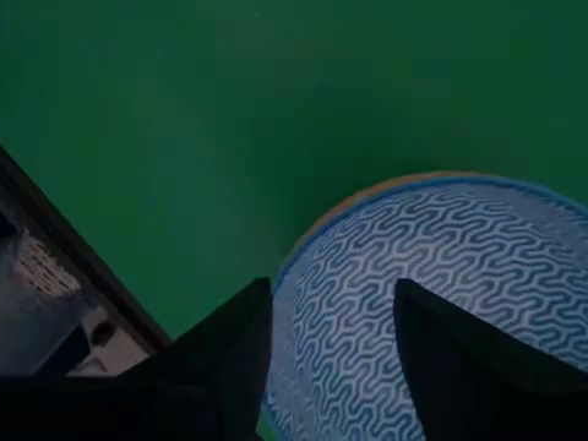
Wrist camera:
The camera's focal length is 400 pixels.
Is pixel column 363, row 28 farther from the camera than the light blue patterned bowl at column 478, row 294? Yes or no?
Yes.
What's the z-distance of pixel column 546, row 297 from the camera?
11.0 centimeters.
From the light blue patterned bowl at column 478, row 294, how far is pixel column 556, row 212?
The distance is about 3.2 centimeters.
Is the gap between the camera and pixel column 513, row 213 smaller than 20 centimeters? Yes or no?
Yes.
